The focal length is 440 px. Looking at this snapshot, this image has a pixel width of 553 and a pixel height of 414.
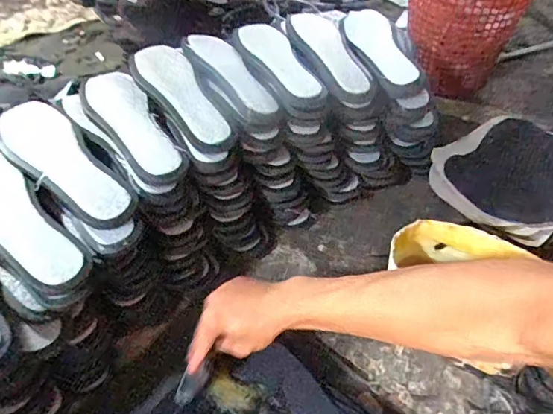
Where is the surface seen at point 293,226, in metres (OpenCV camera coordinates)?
(0.027, 0.032, 0.719)

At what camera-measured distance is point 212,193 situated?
60.4 cm

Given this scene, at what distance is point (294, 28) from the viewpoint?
0.718 meters

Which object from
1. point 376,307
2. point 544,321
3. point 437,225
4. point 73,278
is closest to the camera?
point 544,321

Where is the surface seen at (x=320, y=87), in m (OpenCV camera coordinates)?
(0.059, -0.162, 0.601)

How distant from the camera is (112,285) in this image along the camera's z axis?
0.570 metres

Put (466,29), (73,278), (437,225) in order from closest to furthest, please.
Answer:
(73,278)
(437,225)
(466,29)

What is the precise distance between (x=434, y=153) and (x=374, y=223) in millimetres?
159

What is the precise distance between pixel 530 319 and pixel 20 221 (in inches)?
18.87

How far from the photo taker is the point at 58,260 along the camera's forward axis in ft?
1.498

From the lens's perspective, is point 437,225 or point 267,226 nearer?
point 437,225

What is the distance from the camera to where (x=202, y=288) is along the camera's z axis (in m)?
0.653

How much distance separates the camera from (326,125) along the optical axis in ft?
2.110

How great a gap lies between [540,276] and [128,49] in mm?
902

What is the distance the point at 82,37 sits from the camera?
1.171 metres

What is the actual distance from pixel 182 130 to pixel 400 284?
33.1cm

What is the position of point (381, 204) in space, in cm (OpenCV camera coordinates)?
(18.1, -0.4, 76.5)

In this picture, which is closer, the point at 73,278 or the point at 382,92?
the point at 73,278

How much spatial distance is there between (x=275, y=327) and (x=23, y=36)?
114.9 centimetres

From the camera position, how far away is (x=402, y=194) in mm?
770

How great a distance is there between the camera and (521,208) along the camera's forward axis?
75.2 cm

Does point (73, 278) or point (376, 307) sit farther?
point (73, 278)

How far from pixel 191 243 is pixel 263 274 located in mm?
136
